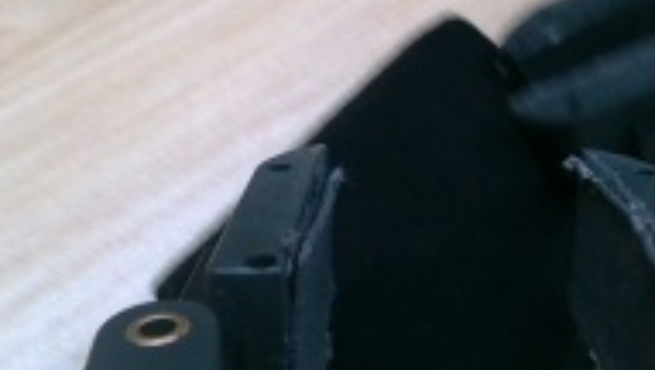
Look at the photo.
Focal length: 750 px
Relative to the camera, is the floppy black cloth near column 433, row 255 nearer than pixel column 478, row 111?
A. Yes B. No
-> A
Given pixel column 536, row 251 and pixel column 478, row 59, return the one farther from the camera.
A. pixel column 478, row 59 B. pixel column 536, row 251
-> A
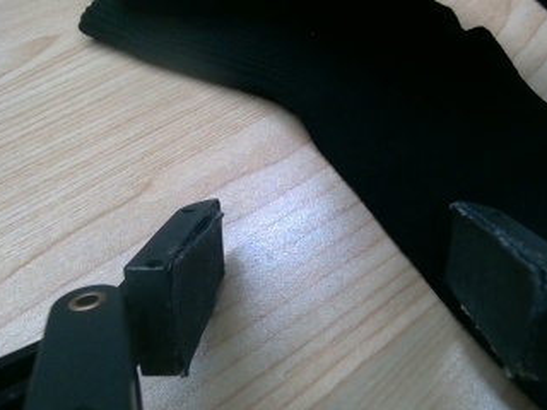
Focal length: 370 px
Relative to the camera, is pixel column 76, row 378 nearer than pixel column 236, row 55?
A. No B. Yes
-> B
Given the sock near column 450, row 110 and pixel column 405, row 332, return the one farther from the camera.
A. pixel column 405, row 332 B. the sock near column 450, row 110
-> B
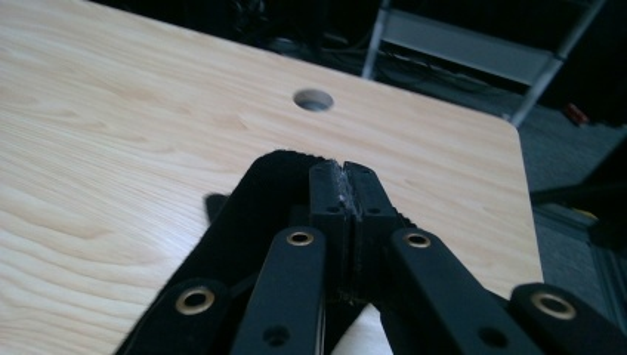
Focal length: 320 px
Relative to the camera, is pixel column 423, row 42 nearer than pixel column 339, row 51?
A. Yes B. No
-> A
Given pixel column 567, row 30 and pixel column 373, row 120, return the one farther from the camera.
A. pixel column 567, row 30 B. pixel column 373, row 120
-> A
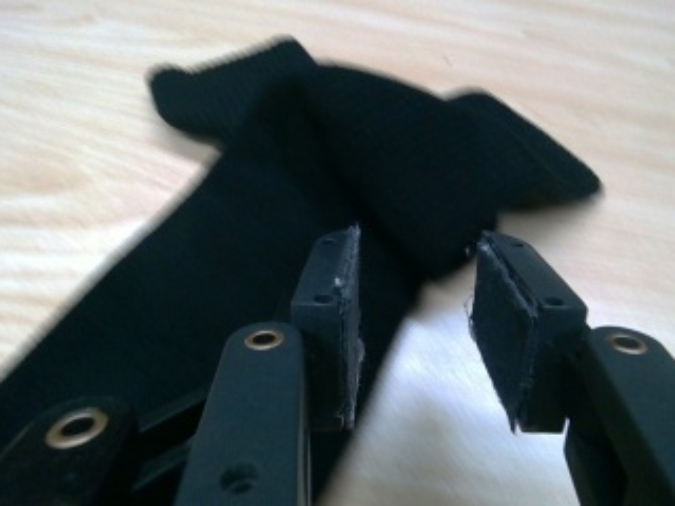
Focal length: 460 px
Relative to the camera, is pixel column 376, row 32 nearer than pixel column 258, row 213?
A. Yes B. No
-> B
Given pixel column 545, row 102 and the sock near column 283, row 211, return the one farther from the camera.
A. the sock near column 283, row 211 B. pixel column 545, row 102
-> B
